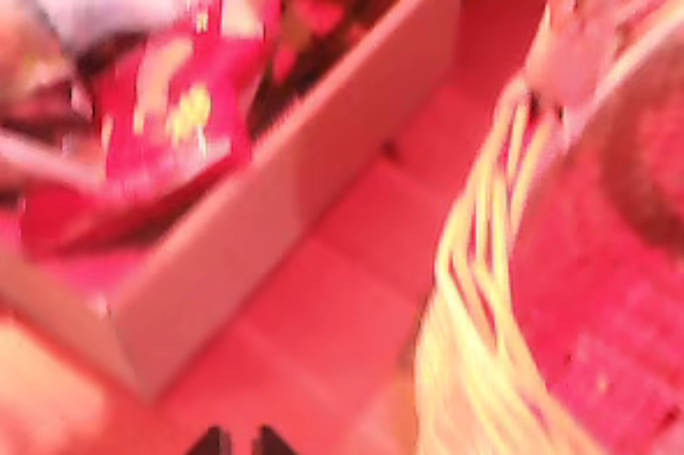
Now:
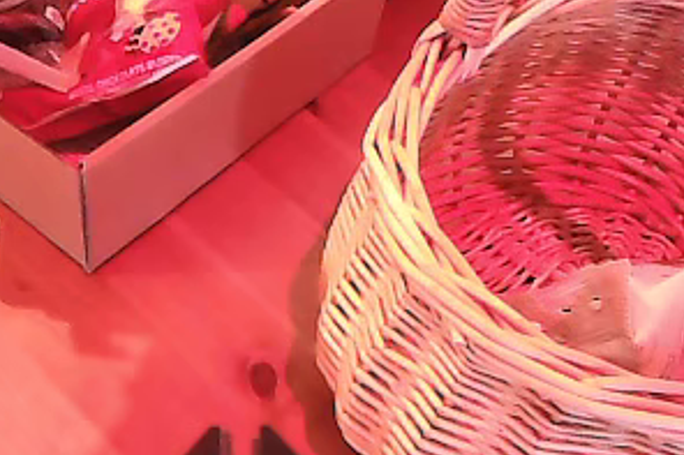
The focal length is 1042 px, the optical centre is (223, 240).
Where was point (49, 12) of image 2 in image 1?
[70, 95]
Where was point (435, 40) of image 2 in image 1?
[521, 103]
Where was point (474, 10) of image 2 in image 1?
[567, 63]
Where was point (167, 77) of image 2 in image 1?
[203, 168]
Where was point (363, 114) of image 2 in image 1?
[455, 151]
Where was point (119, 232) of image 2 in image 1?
[174, 357]
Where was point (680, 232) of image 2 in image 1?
out of view
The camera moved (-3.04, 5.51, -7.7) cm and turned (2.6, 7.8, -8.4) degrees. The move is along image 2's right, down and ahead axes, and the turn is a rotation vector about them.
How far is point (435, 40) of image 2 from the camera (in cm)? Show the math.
Same point in image 1: (521, 103)
Lens distortion: small
Corrected for the turn = (521, 103) rotated by (-2.6, -7.8, 8.4) degrees = (385, 187)
Disparity in y = 187 - 40 = 147 px
Pixels from centre = 187 - 240 = -53 px
Depth = (focal length * move down - pixels from centre * move ahead) / disparity = (1042 * 5.51 - (-53) * (-7.7)) / 147 = (5741.42 - 408.1) / 147 = 5333.32 / 147 = 36.3 cm
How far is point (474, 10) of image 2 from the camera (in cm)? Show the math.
Same point in image 1: (567, 63)
Lens distortion: small
Corrected for the turn = (567, 63) rotated by (-2.6, -7.8, 8.4) degrees = (432, 156)
Disparity in y = 156 - 10 = 146 px
Pixels from centre = 156 - 240 = -84 px
Depth = (focal length * move down - pixels from centre * move ahead) / disparity = (1042 * 5.51 - (-84) * (-7.7)) / 146 = (5741.42 - 646.8) / 146 = 5094.62 / 146 = 34.9 cm
